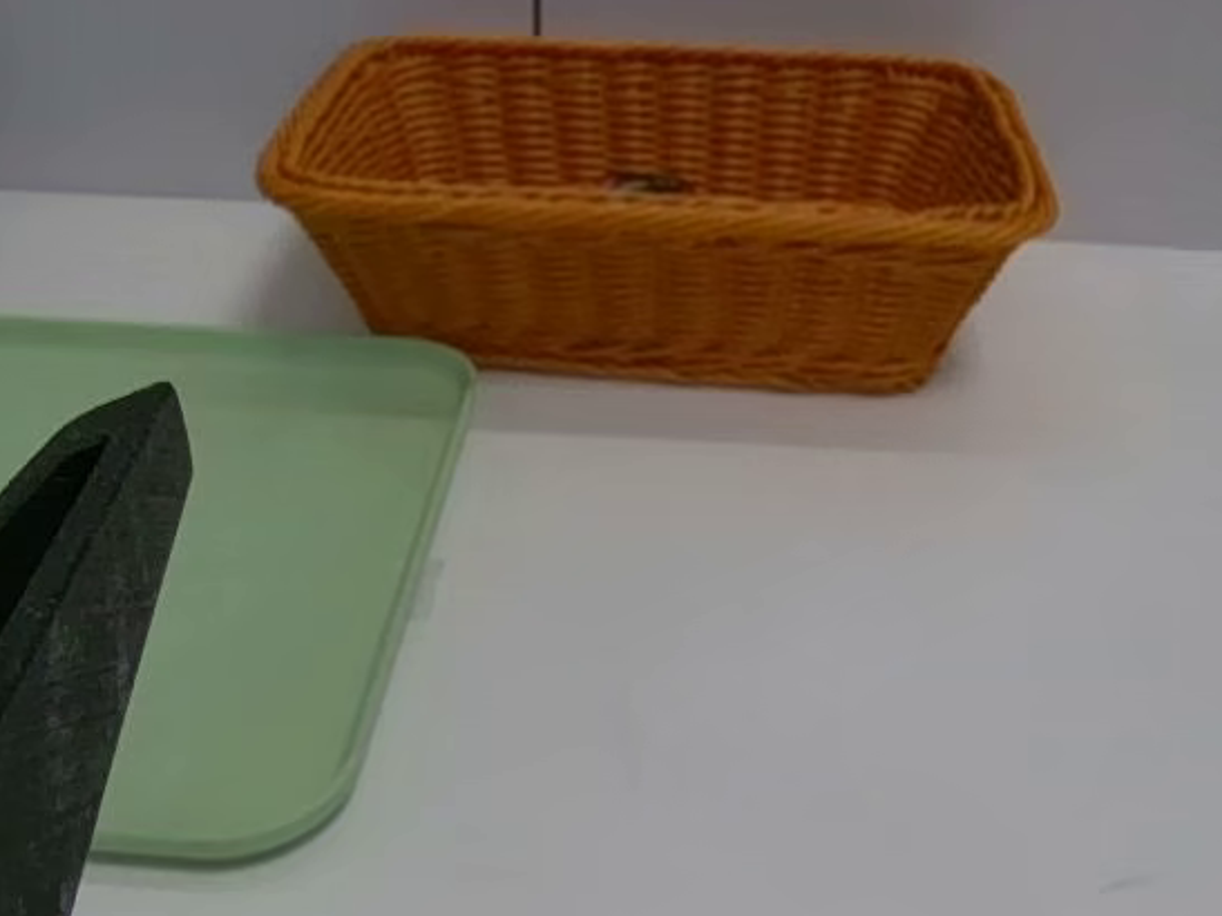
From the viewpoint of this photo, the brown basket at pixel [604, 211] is 50.1cm away.
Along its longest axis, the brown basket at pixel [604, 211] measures 27.0cm.
